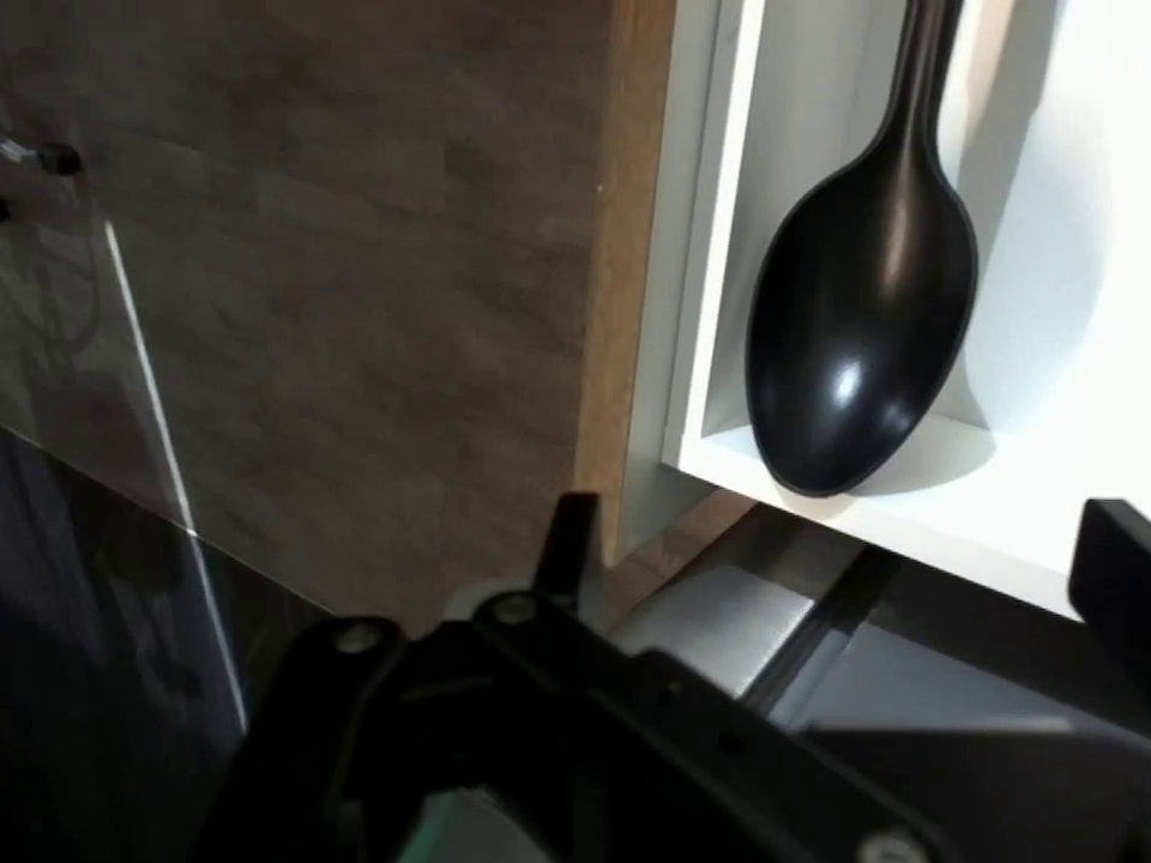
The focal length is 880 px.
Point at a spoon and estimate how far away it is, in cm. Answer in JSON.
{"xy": [861, 313], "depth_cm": 24.6}
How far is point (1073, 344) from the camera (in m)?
0.30
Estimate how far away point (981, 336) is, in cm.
31.2
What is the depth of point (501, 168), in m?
1.28
